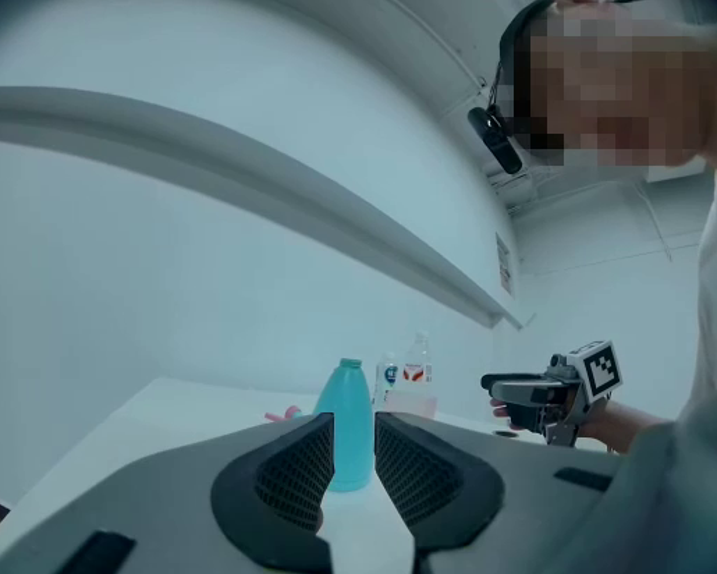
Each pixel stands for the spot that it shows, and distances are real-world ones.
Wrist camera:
distance from the spot at column 358, row 307 to the spot at column 535, row 312?
87.1 inches.
teal container visible?
Yes.
Not the pixel distance, the real one: how far is the spot at column 397, row 401 from the spot at column 176, row 431?
12.5 inches.
